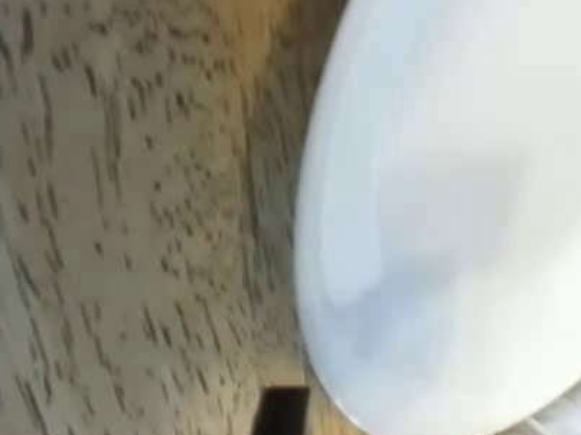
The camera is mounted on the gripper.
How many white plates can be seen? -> One
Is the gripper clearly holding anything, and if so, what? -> No, nothing is clearly being held
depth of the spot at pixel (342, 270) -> 7.8 inches
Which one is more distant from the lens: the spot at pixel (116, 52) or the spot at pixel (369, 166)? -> the spot at pixel (369, 166)
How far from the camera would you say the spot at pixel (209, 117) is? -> 6.8 inches
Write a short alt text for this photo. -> A close-up of part of a smooth white dish on a wood-grain surface with dark flecks.
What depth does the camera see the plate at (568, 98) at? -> 9.2 inches
